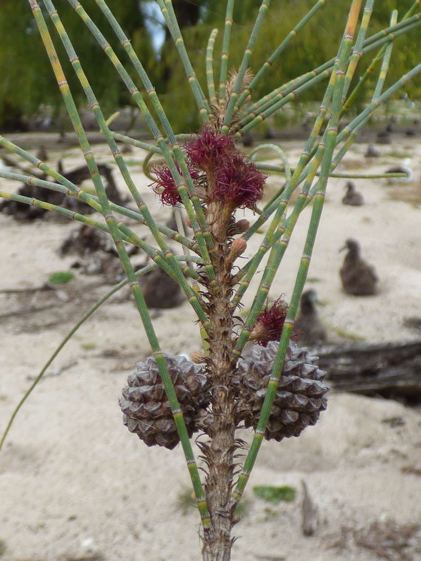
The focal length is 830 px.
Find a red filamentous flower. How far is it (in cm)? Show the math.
Pixel: (239, 182)
Endpoints: (231, 158), (248, 207)
Span in the image = √((248 − 231)² + (207 − 158)²) = 52 px
Physical span ≈ 1.0 cm
Distance from the camera = focal length × physical span / span in the image = 830 × 1.0 / 52 = 16.0 cm
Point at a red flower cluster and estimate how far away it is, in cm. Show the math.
Pixel: (222, 170)
Endpoints: (152, 168), (266, 176)
Span in the image = √((266 − 152)² + (176 − 168)²) = 114 px
Physical span ≈ 2.3 cm
Distance from the camera = focal length × physical span / span in the image = 830 × 2.3 / 114 = 16.7 cm
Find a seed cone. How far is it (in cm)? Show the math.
Pixel: (289, 390)
Endpoints: (246, 359), (315, 423)
Span in the image = √((315 − 246)² + (423 − 359)²) = 94 px
Physical span ≈ 1.7 cm
Distance from the camera = focal length × physical span / span in the image = 830 × 1.7 / 94 = 15.0 cm
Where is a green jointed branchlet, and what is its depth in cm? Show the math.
Pixel: (211, 68)
Endpoints: (211, 105), (212, 29)
Span in the image = √((212 − 211)² + (105 − 29)²) = 76 px
Physical span ≈ 1.6 cm
Distance from the camera = focal length × physical span / span in the image = 830 × 1.6 / 76 = 17.5 cm
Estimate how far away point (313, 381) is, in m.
0.155
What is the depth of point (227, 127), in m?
0.167
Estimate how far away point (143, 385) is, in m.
0.158
